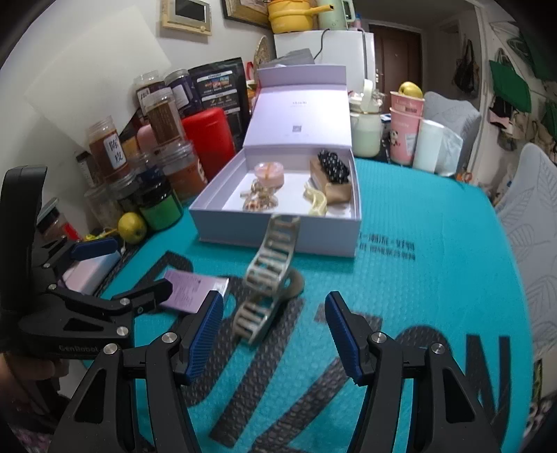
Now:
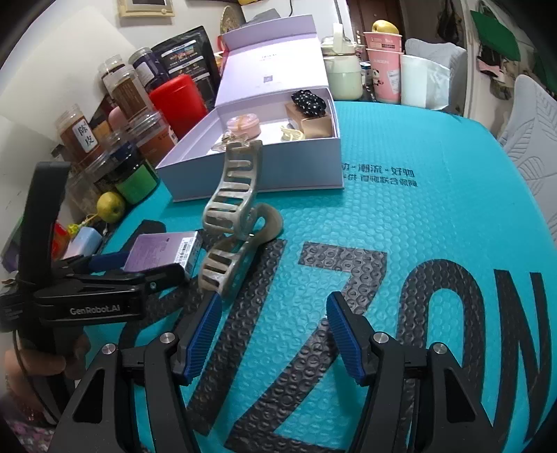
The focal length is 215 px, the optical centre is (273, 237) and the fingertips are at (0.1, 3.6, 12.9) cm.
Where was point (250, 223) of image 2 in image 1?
[282, 287]
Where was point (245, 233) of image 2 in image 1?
[278, 294]
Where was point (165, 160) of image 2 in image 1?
[197, 202]
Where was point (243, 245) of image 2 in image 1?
[273, 302]
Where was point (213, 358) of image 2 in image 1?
[241, 389]
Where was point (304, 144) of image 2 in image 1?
[330, 220]
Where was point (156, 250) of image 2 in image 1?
[188, 289]
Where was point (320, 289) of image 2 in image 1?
[329, 342]
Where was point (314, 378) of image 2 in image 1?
[320, 406]
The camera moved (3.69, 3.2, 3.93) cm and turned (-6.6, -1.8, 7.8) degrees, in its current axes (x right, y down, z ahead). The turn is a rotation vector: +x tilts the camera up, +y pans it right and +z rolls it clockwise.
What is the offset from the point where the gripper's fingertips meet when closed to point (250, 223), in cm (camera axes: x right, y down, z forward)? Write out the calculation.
In image 1: (282, 287)
Lens distortion: small
Corrected for the turn = (282, 287) rotated by (6.6, 1.8, -7.8) degrees = (293, 260)
Shift in x = 293 − 250 = 43 px
Pixels from centre = 293 − 273 = 20 px
Depth = (focal length × move right − pixels from centre × move ahead) / shift = (215 × 3.69 − 20 × 3.93) / 43 = (793.35 − 78.6) / 43 = 714.75 / 43 = 16.6 cm
Right of the camera = (x − centre x) × depth / focal length = (250 − 273) × 16.6 / 215 = -1.8 cm
Down from the camera = (y − centre y) × depth / focal length = (223 − 237) × 16.6 / 215 = -1.1 cm
From the fingertips = (right, down, depth) − fingertips = (-1.8, -1.1, 16.6) − (0.1, 3.6, 12.9) = (-1.9, -4.7, 3.7) cm
Would closing now pinch that exact spot? no
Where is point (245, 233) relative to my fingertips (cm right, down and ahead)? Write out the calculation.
In image 1: (278, 294)
Lens distortion: small
Corrected for the turn = (278, 294) rotated by (6.6, 1.8, -7.8) degrees = (290, 267)
Shift in x = 290 − 245 = 45 px
Pixels from centre = 290 − 273 = 17 px
Depth = (focal length × move right − pixels from centre × move ahead) / shift = (215 × 3.69 − 17 × 3.93) / 45 = (793.35 − 66.81) / 45 = 726.54 / 45 = 16.1 cm
Right of the camera = (x − centre x) × depth / focal length = (245 − 273) × 16.1 / 215 = -2.1 cm
Down from the camera = (y − centre y) × depth / focal length = (233 − 237) × 16.1 / 215 = -0.3 cm
From the fingertips = (right, down, depth) − fingertips = (-2.1, -0.3, 16.1) − (0.1, 3.6, 12.9) = (-2.2, -3.9, 3.2) cm
Would closing now pinch that exact spot? no
